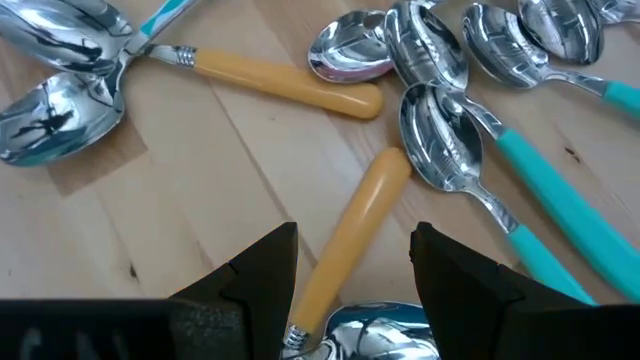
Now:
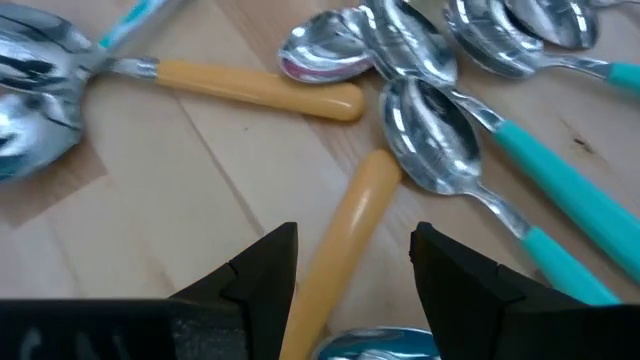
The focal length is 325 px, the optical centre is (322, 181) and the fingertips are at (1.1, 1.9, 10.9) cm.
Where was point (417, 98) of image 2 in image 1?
[431, 104]
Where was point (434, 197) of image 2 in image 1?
[438, 192]
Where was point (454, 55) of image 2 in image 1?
[467, 64]
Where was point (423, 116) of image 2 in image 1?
[435, 120]
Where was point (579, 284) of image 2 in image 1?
[554, 275]
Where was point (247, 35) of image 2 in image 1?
[278, 29]
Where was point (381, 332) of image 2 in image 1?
[384, 305]
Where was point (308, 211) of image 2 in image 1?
[325, 198]
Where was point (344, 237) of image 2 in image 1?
[357, 222]
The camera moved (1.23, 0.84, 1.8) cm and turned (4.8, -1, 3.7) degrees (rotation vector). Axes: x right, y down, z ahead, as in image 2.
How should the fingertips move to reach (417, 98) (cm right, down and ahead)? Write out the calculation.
Same point in image 1: (431, 104)
Lens distortion: small
With the camera's turn undone = (431, 104) rotated by (-4.8, 1, -3.7) degrees = (431, 125)
Shift in y = 125 - 98 = 27 px
Pixels from centre = 125 - 181 = -56 px
Depth = (focal length * move down - pixels from centre * move ahead) / shift = (325 * 0.84 - (-56) * 1.8) / 27 = (273 - (-100.8)) / 27 = 373.8 / 27 = 13.8 cm
Right of the camera = (x - centre x) * depth / focal length = (417 - 322) * 13.8 / 325 = 4.0 cm
Down from the camera = (y - centre y) * depth / focal length = (98 - 181) * 13.8 / 325 = -3.5 cm
Offset = (right, down, depth) - fingertips = (4.0, -3.5, 13.8) - (1.1, 1.9, 10.9) = (2.9, -5.4, 2.9) cm
Is that point where the fingertips would close? no
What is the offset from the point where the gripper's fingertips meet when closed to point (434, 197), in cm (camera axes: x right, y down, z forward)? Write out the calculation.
Same point in image 1: (438, 192)
Lens distortion: small
With the camera's turn undone = (438, 192) rotated by (-4.8, 1, -3.7) degrees = (446, 212)
Shift in y = 212 - 197 = 15 px
Pixels from centre = 212 - 181 = 31 px
Depth = (focal length * move down - pixels from centre * move ahead) / shift = (325 * 0.84 - 31 * 1.8) / 15 = (273 - 55.8) / 15 = 217.2 / 15 = 14.5 cm
Right of the camera = (x - centre x) * depth / focal length = (434 - 322) * 14.5 / 325 = 5.0 cm
Down from the camera = (y - centre y) * depth / focal length = (197 - 181) * 14.5 / 325 = 0.7 cm
Offset = (right, down, depth) - fingertips = (5.0, 0.7, 14.5) - (1.1, 1.9, 10.9) = (3.9, -1.2, 3.6) cm
Is that point where the fingertips would close? no
